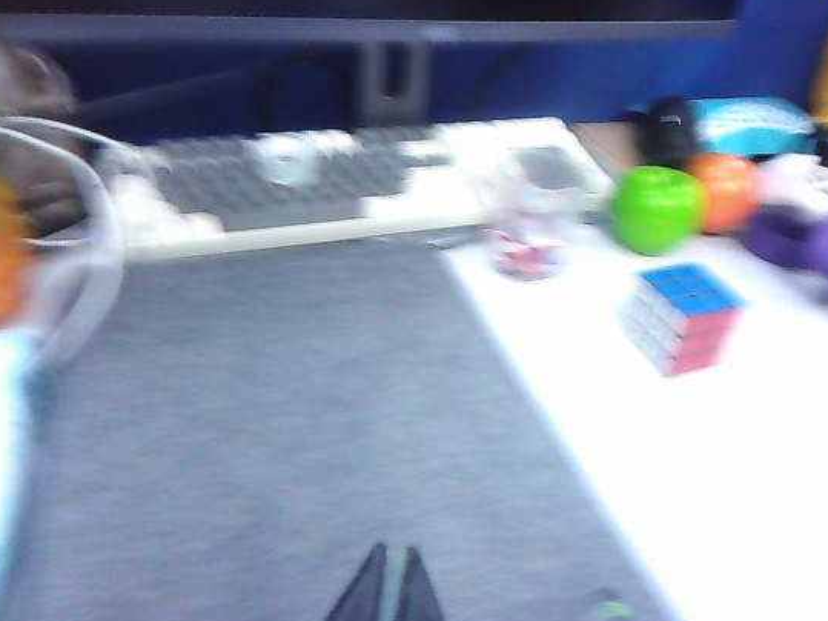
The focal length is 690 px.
Is the point located at (268, 431) leftward or rightward of the gripper? -> left
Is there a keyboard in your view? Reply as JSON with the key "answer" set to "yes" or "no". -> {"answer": "yes"}
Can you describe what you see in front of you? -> I see a blurry view of a white surface partly covered by a flat grey mat, with a white and grey keyboard along the back in front of a blue background. On the right there is a puzzle cube with blue, red and white faces, near a round green object, a round orange one and some other items. White cables loop along the left side, and the tip of my gripper shows at the bottom.
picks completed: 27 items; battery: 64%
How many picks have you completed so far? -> I have completed 27 picks so far.
fingertips to the point located at (268, 431), forward component along the tool axis only, in inches? -> 9.3 inches
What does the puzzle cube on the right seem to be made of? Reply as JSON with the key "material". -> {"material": "plastic"}
